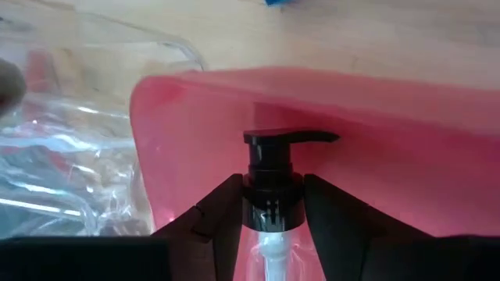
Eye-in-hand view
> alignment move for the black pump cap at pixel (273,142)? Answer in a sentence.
Before approaching the black pump cap at pixel (273,142), the arm must first move 0.2 cm left and 2.3 cm up.
